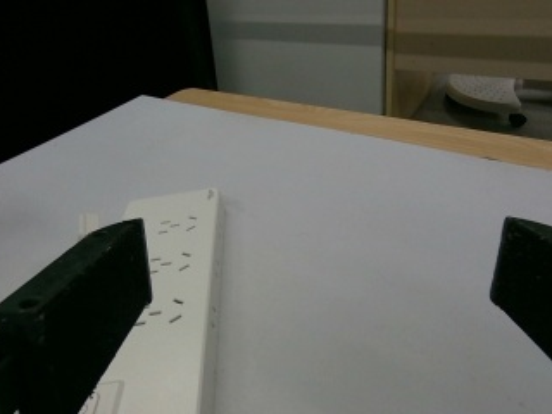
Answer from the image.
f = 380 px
Q: How much distance separates the camera from point (314, 299) in centimetres? Digits only.
A: 26.1
Q: What's nearer the camera in this picture, point (476, 361) or the power strip at (173, 302)?
A: point (476, 361)
Q: I'm trying to tell which is farther from the camera, point (449, 387) or point (482, 73).
A: point (482, 73)
Q: I'd like to know how much farther point (16, 219) is than point (454, 302) from where the camera is. (in centimetres) Digits only.
A: 15.6
Q: Can you tell how far point (544, 249) is from the camera in centimetres? Digits only.
A: 7.8
